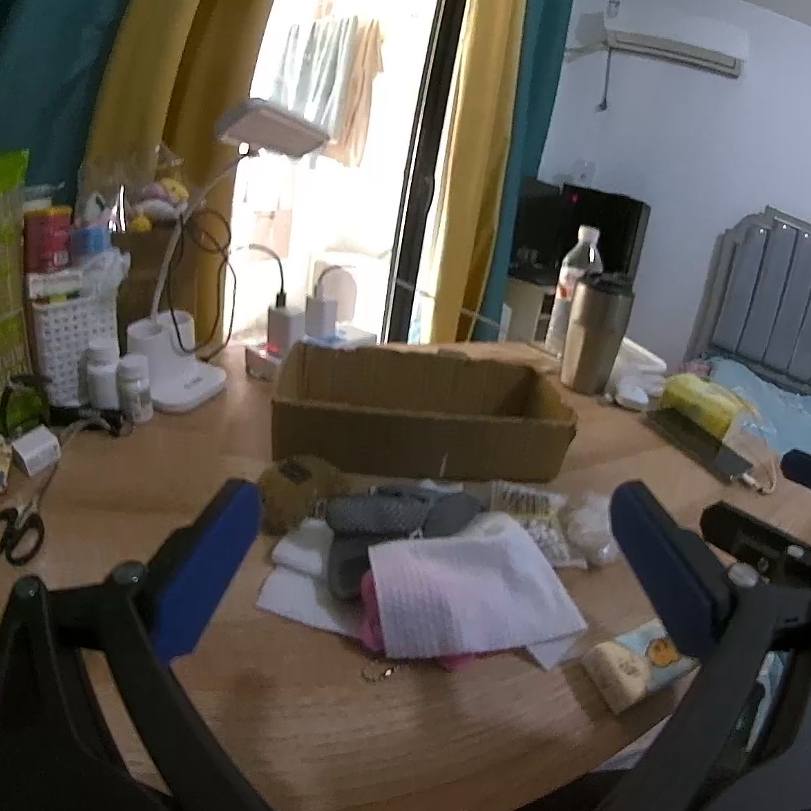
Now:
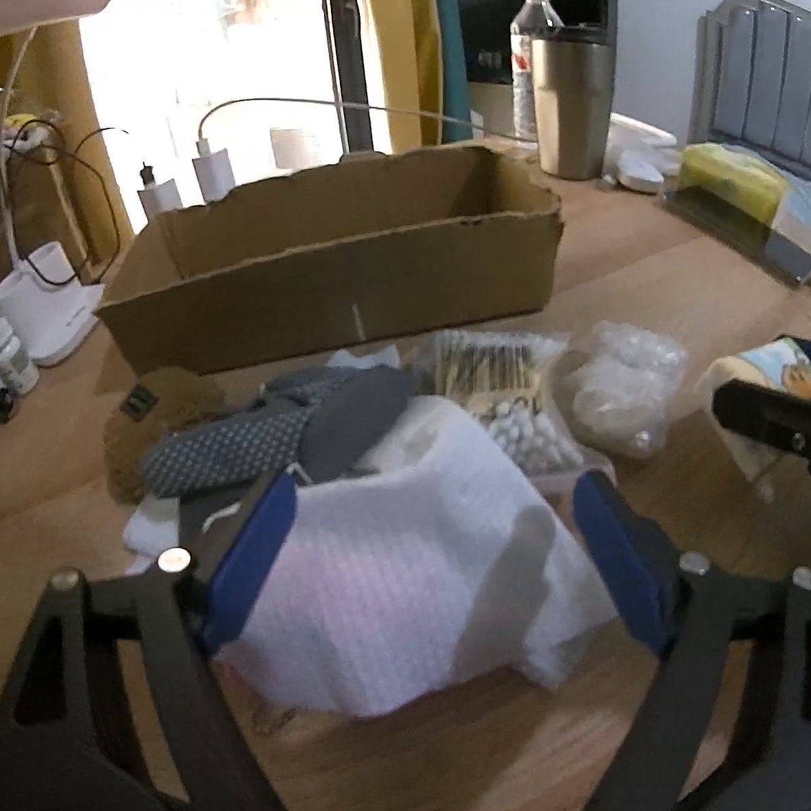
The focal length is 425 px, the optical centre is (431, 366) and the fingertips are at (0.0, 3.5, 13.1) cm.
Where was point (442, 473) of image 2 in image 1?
[509, 542]
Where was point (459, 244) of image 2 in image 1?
[514, 434]
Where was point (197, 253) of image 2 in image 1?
[318, 381]
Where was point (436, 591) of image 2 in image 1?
[500, 598]
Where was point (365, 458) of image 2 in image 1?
[459, 533]
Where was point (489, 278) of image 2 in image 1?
[527, 456]
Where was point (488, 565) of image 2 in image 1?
[524, 591]
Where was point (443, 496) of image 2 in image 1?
[508, 553]
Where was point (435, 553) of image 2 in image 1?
[500, 580]
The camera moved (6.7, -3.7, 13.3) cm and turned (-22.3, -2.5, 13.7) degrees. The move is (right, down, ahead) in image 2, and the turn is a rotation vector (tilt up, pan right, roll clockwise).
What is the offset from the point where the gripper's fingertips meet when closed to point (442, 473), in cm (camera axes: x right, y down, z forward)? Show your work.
Same point in image 1: (509, 542)
Lens distortion: too large to triangulate
Depth ≈ 12.4 cm
Right of the camera = (x - centre x) · depth / focal length = (442 - 431) · 12.4 / 425 = 0.3 cm
Down from the camera = (y - centre y) · depth / focal length = (473 - 366) · 12.4 / 425 = 3.1 cm
Offset = (right, down, depth) - fingertips = (0.3, 3.1, 12.4) - (0.0, 3.5, 13.1) = (0.3, -0.4, -0.7) cm
Between the fingers? yes
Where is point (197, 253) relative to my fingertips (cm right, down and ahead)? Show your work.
Same point in image 1: (318, 381)
Lens distortion: too large to triangulate
Depth ≈ 27.8 cm
Right of the camera ≈ -17.7 cm
Down from the camera ≈ -8.5 cm
Offset = (right, down, depth) - fingertips = (-17.7, -8.5, 27.8) - (0.0, 3.5, 13.1) = (-17.7, -12.0, 14.7) cm
Between the fingers? no
